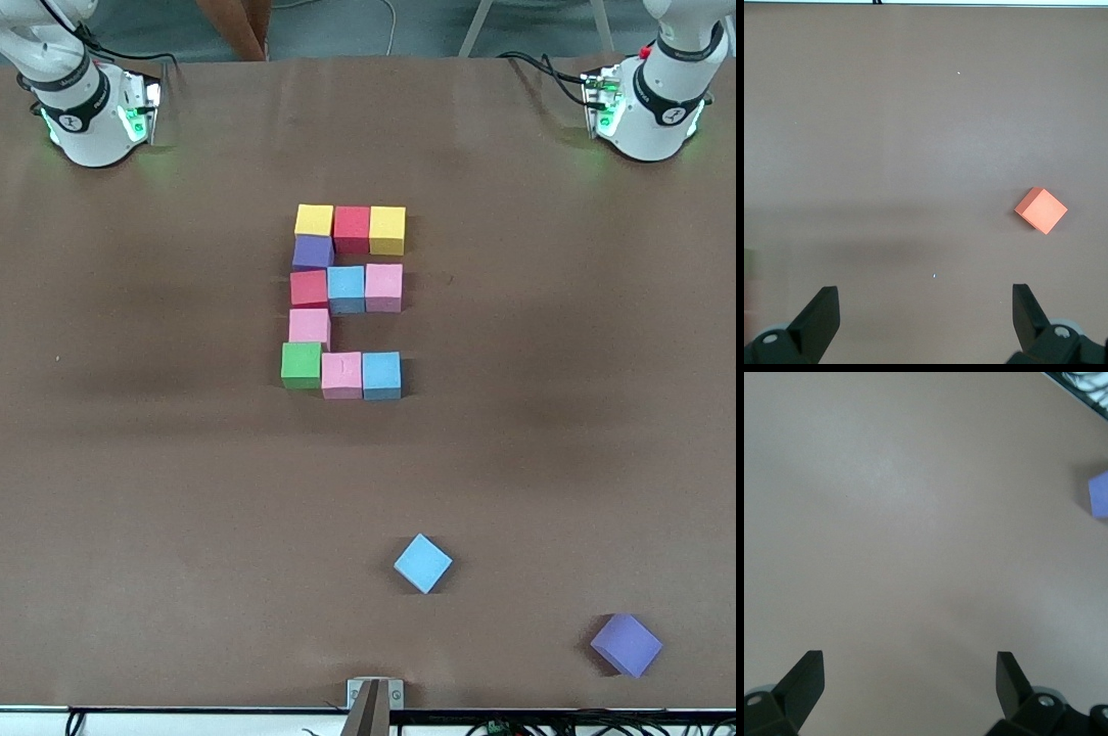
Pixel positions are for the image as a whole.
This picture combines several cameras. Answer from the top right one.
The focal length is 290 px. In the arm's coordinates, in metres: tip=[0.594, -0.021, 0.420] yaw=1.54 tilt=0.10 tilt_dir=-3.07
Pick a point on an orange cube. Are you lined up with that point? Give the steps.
Orange cube: pixel (1041, 210)
Where the gripper would land: (940, 210)
Gap right in the image ≈ 0.183 m
Gap up in the image ≈ 0.003 m
Image right, in the arm's axes = (cos(yaw), sin(yaw)) = (cos(1.54), sin(1.54)) = (0.031, 1.000)
Image up, in the arm's axes = (-sin(yaw), cos(yaw)) = (-1.000, 0.031)
Move = gap right · image right + gap up · image up = 0.183 · (0.031, 1.000) + 0.003 · (-1.000, 0.031) = (0.003, 0.183) m
Goal = tip + move = (0.594, -0.021) + (0.003, 0.183) = (0.597, 0.162) m
Length of the move = √(0.003² + 0.183²) = 0.183 m
Lined up (within 0.02 m)? 0.183 ≥ 0.02, so no
